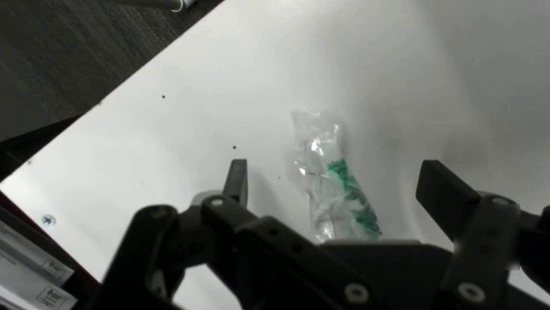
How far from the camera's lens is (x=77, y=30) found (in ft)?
3.042

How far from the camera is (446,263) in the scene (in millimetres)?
85

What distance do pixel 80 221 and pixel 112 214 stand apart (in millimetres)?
21

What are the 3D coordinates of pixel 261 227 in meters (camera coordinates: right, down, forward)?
(-0.004, 0.021, 0.092)

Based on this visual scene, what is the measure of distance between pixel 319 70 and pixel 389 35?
0.038 metres

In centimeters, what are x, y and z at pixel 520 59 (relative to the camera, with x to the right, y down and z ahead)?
(12.3, -4.9, 15.9)

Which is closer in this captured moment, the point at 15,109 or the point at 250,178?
the point at 250,178

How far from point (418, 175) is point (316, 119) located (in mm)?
67

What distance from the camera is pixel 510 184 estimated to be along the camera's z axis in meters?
0.178

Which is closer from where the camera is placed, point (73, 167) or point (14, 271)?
point (73, 167)

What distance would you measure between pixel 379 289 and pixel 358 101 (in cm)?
11.1

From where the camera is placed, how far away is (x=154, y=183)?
18.5 cm

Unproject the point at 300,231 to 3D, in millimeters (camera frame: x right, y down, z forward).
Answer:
(15, 46, 192)

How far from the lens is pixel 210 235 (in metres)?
0.112

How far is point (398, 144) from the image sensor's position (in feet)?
0.570

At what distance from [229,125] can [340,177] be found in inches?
2.66

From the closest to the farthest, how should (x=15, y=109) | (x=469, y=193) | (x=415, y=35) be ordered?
(x=469, y=193)
(x=415, y=35)
(x=15, y=109)

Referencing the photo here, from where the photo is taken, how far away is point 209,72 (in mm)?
166

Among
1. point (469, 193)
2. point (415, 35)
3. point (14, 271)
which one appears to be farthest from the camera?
point (14, 271)

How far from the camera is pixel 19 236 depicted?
0.531 m

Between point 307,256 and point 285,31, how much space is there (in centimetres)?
11.8

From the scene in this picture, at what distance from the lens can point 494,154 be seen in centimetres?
17.4
